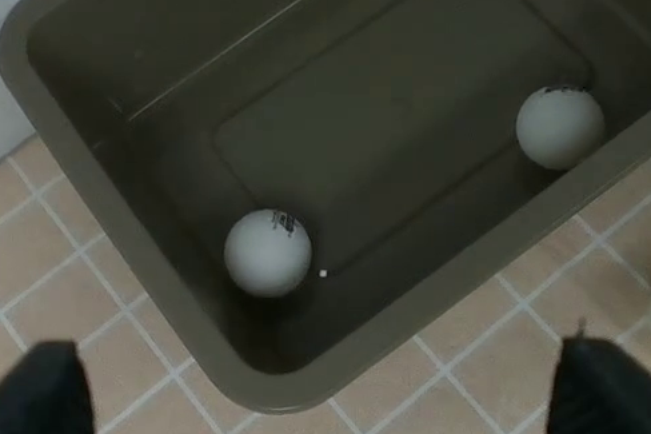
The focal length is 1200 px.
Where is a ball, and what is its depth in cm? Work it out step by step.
Pixel: (268, 250)
Edges: (224, 253), (311, 253)
Apparent size = 311 - 224 = 87 px
Physical size: about 3.9 cm
Depth = focal length * physical size / apparent size = 1200 * 3.9 / 87 = 53.8 cm
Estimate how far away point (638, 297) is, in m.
0.543
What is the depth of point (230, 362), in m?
0.460
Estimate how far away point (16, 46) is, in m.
0.534
